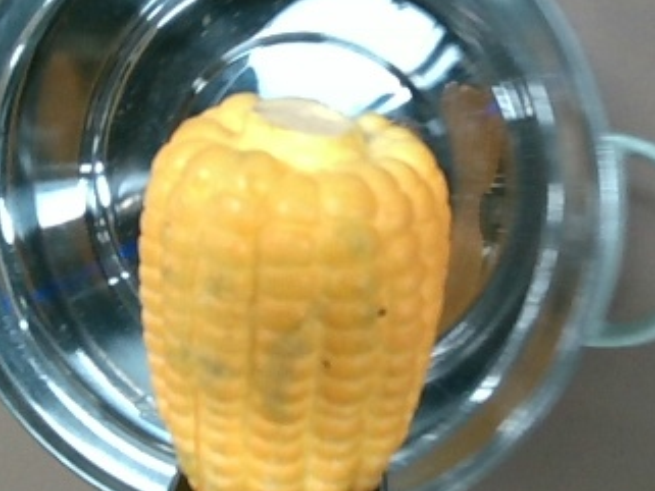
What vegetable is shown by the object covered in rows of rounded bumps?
corn
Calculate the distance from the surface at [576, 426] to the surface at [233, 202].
They're about 13.1 in apart.
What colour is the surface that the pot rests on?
greyish brown
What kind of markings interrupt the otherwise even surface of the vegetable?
dark smudges and specks
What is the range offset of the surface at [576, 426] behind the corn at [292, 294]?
It's 11.3 in deeper.
